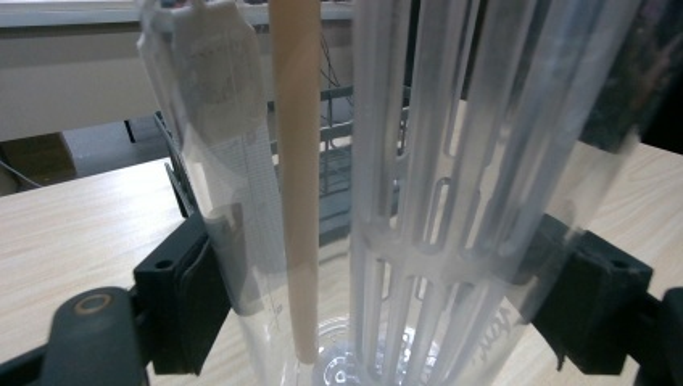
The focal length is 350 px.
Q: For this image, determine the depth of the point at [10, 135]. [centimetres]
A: 124.4
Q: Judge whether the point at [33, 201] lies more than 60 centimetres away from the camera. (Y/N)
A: N
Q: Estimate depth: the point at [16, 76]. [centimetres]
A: 118.2
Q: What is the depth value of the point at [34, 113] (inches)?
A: 49.3
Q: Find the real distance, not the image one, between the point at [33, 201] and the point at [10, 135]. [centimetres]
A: 127.6
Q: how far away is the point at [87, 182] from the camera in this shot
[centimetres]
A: 37.9
